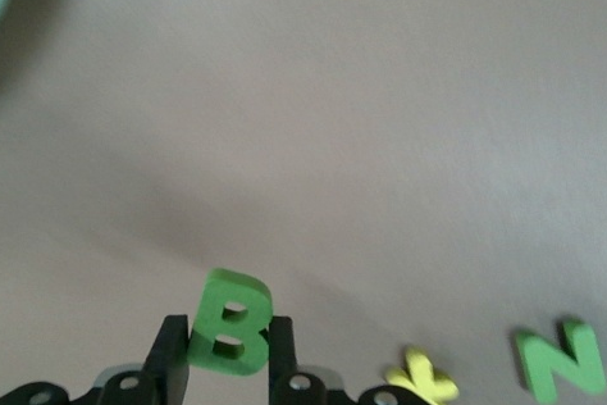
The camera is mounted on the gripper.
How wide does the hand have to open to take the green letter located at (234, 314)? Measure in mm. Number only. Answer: 21
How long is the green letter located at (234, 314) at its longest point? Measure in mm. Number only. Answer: 32
